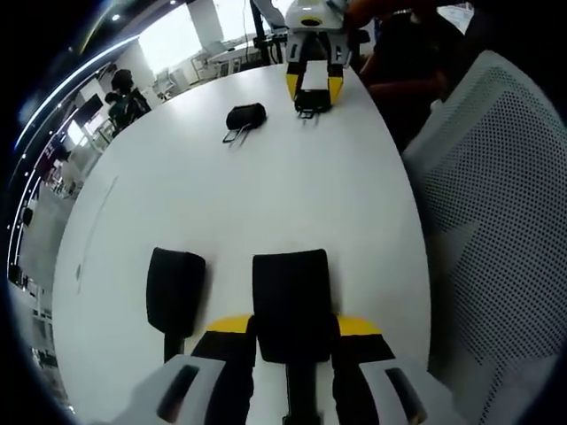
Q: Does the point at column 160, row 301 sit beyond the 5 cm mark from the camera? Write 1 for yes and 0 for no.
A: 1
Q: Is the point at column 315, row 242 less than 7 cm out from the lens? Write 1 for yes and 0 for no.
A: 0
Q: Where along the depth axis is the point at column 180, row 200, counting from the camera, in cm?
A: ~20.0 cm
